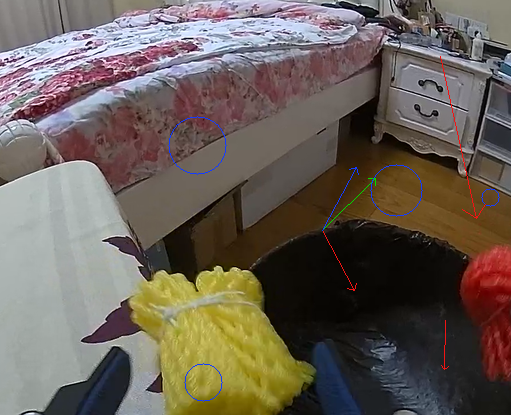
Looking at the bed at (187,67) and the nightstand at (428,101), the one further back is the nightstand.
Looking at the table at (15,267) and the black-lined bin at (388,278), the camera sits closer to the table.
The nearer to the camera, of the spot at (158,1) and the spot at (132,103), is the spot at (132,103).
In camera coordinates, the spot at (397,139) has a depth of 183.7 centimetres.
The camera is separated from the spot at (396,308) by 34.0 centimetres.
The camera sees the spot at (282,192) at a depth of 131.2 centimetres.
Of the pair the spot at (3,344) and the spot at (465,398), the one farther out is the spot at (465,398).
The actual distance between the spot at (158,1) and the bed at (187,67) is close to 256.2 centimetres.
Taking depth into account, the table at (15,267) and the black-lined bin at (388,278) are 33.3 centimetres apart.
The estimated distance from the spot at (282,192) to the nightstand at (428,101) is 89.2 centimetres.
